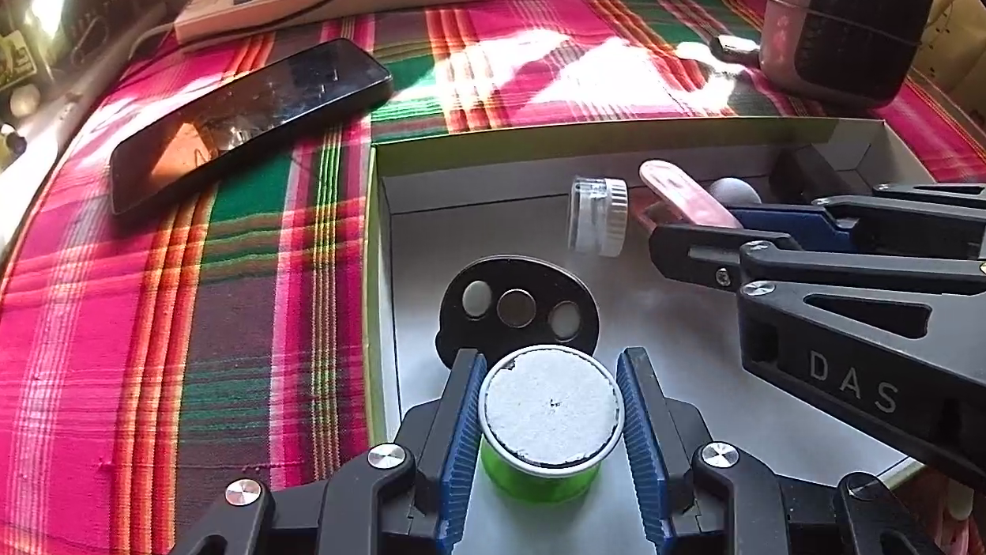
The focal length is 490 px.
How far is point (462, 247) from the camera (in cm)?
17.5
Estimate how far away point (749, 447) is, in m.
0.134
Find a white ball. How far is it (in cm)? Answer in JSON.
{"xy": [731, 191], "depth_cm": 17.5}
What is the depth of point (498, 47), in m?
0.279
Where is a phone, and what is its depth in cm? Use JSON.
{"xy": [306, 92], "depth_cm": 22.1}
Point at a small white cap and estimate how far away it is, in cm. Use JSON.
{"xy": [600, 202], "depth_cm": 16.0}
